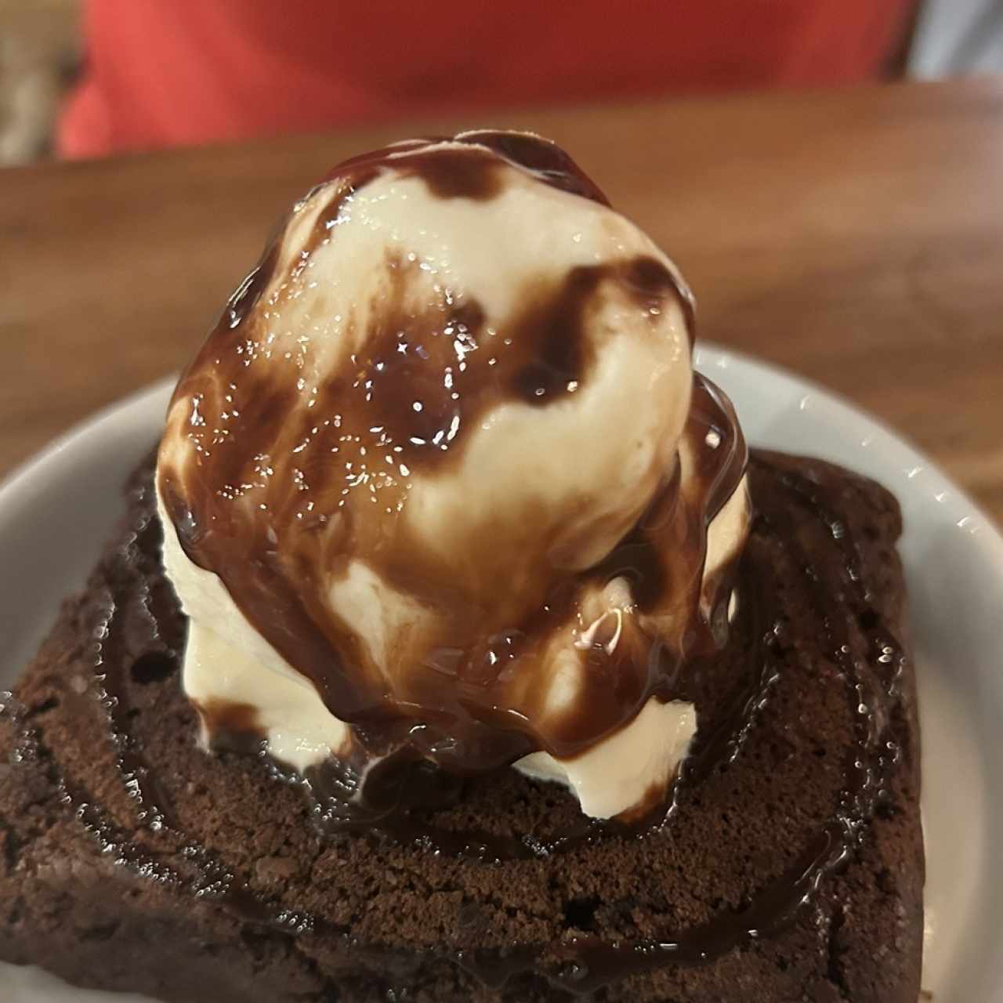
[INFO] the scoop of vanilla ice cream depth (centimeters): 17
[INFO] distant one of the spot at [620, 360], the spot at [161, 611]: spot at [161, 611]
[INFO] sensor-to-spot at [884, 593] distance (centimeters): 23
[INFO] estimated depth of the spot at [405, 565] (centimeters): 18
